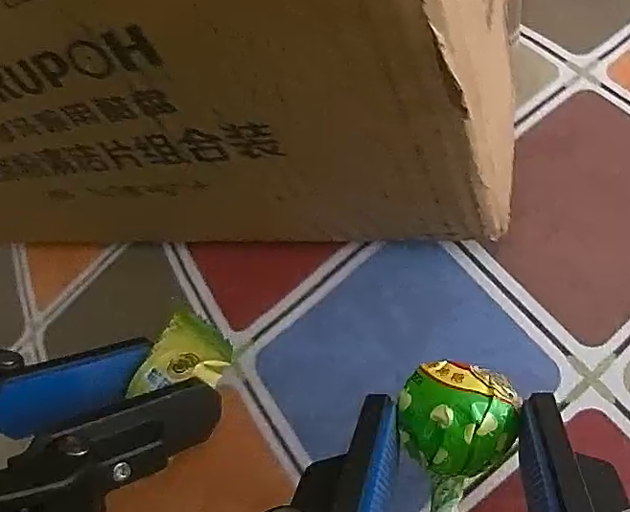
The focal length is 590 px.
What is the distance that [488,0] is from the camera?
4.84 inches

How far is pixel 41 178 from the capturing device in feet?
0.593

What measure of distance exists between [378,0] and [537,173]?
0.312ft

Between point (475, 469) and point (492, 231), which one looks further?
point (492, 231)

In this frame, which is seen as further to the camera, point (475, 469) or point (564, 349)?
point (564, 349)

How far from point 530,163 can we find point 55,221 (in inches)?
6.72

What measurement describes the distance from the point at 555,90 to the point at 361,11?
11.1cm

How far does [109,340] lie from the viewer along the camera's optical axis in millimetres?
202

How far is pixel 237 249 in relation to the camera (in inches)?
7.76

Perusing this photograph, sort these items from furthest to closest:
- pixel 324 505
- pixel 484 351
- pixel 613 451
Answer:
pixel 484 351
pixel 613 451
pixel 324 505

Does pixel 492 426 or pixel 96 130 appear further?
pixel 96 130

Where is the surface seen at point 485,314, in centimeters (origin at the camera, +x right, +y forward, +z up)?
(4.5, 15.2, -1.6)

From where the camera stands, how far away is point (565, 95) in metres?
0.176

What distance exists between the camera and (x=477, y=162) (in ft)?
0.416

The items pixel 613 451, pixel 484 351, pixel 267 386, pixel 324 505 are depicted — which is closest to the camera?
pixel 324 505

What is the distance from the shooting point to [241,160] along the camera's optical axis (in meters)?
0.145

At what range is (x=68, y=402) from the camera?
0.146m

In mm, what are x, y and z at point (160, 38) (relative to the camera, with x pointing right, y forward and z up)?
(-33, 111, 43)

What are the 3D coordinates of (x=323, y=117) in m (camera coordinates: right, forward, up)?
(0.001, 0.122, 0.029)

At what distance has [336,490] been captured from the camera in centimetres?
9.1

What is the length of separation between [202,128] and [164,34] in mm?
30

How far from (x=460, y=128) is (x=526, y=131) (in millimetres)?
70

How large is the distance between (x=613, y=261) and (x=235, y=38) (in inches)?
4.36
